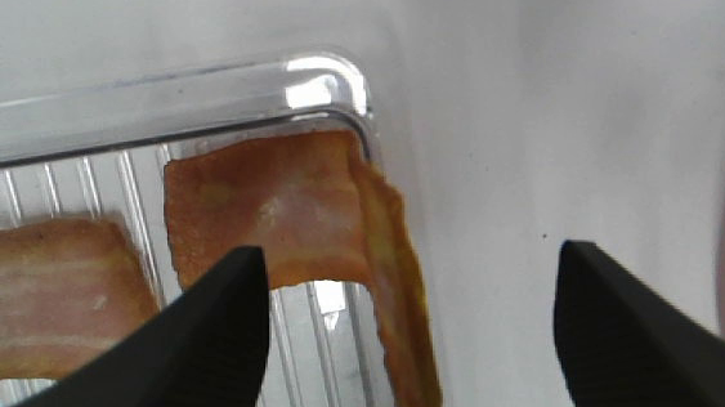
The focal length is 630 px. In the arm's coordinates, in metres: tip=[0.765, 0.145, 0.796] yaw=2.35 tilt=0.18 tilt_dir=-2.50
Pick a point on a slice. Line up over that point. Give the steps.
Slice: pixel (75, 295)
Going straight down, the gripper lands at: (409, 289)
Offset right in the picture ≈ -0.090 m
Offset up in the picture ≈ -0.030 m
Picture right, in the arm's axes = (cos(yaw), sin(yaw)) = (cos(2.35), sin(2.35)) = (-0.703, 0.711)
Picture up, in the arm's axes = (-sin(yaw), cos(yaw)) = (-0.711, -0.703)
Move = offset right * picture right + offset up * picture up = -0.090 * (-0.703, 0.711) + (-0.030) * (-0.711, -0.703) = (0.085, -0.043) m
New position = tip + move = (0.765, 0.145) + (0.085, -0.043) = (0.850, 0.102) m
Length of the move = sqrt(0.085^2 + (-0.043)^2) = 0.095 m
Lined up to begin with (within 0.02 m)? 0.095 >= 0.02, so no
